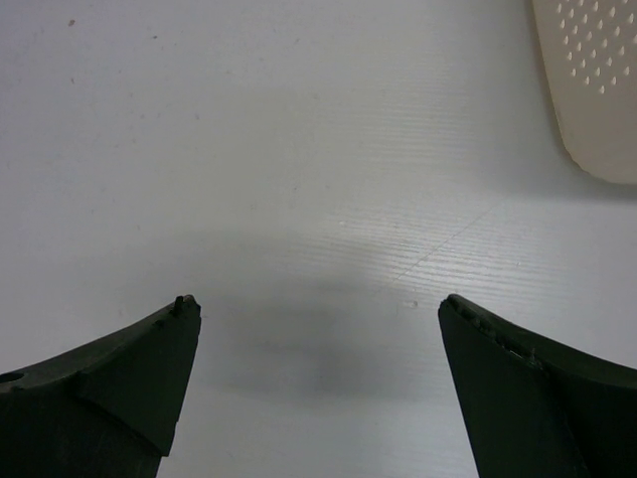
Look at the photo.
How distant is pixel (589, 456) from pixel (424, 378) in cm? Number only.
21.4
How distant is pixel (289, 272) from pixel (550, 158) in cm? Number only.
20.2
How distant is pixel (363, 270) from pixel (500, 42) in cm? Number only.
19.4
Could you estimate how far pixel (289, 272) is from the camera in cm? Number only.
28.0
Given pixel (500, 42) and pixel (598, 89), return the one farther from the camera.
pixel (500, 42)
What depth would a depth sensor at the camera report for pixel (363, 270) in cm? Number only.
27.6
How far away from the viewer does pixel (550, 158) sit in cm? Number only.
27.3
